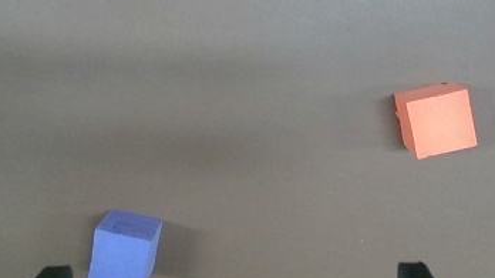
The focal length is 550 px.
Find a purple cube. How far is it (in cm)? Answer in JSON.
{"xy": [125, 238], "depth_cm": 56.6}
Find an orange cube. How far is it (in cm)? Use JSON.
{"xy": [435, 111], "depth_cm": 53.8}
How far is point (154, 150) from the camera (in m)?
0.612
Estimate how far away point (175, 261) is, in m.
0.628
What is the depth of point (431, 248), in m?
0.618
